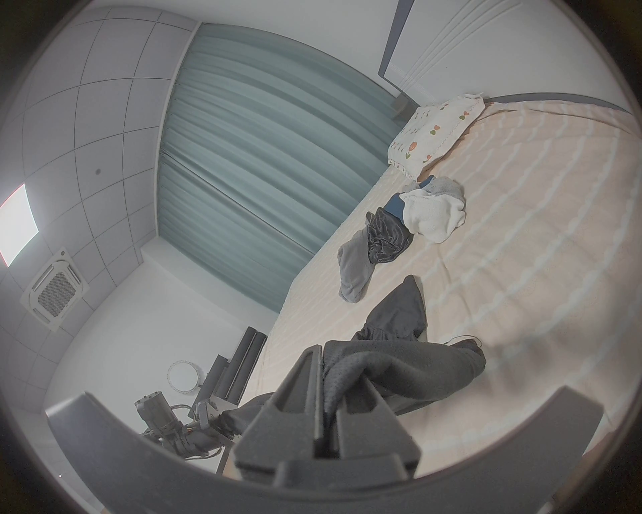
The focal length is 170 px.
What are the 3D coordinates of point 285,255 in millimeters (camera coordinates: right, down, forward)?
(-440, -27, 2132)

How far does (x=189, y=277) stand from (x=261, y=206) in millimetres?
1934

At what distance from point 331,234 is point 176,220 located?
2.43 metres

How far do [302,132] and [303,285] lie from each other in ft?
4.30

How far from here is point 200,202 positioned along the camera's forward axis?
1.91m

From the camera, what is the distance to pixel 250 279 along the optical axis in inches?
101.58

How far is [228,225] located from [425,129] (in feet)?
7.20

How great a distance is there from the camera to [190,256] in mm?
2621

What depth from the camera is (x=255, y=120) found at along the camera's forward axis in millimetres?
1274

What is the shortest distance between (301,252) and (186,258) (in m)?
2.25

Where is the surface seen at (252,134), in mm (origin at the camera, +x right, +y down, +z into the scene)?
(-648, -1165, 1356)

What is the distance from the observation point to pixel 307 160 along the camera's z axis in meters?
1.44

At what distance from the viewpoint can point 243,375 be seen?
2.11m

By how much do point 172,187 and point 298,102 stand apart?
80.15 inches

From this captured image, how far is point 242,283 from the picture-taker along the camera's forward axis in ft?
8.85

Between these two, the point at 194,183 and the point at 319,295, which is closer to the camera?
the point at 319,295

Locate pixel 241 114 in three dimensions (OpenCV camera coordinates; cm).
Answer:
(-75.0, -135.1, 124.7)

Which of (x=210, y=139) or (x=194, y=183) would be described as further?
(x=194, y=183)

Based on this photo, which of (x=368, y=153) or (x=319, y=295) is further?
(x=368, y=153)

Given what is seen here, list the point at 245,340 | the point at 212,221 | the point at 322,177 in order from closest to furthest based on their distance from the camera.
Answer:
the point at 322,177, the point at 212,221, the point at 245,340

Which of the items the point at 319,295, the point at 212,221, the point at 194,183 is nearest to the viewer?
the point at 319,295

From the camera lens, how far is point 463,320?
0.705ft

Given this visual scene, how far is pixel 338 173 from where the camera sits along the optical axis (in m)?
1.46
